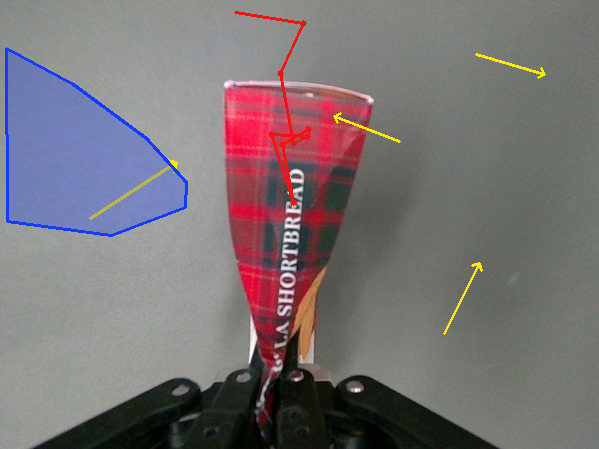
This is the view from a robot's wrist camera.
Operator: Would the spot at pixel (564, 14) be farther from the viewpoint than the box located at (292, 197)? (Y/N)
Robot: Y
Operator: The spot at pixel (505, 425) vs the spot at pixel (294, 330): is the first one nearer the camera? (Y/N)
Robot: N
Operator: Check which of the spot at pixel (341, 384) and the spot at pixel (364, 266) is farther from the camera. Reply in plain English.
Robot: I think the spot at pixel (364, 266).
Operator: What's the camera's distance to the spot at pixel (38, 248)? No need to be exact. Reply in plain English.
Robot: That's 25 centimetres.
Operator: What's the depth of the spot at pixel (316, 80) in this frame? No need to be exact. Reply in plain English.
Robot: I'd estimate 26 centimetres.
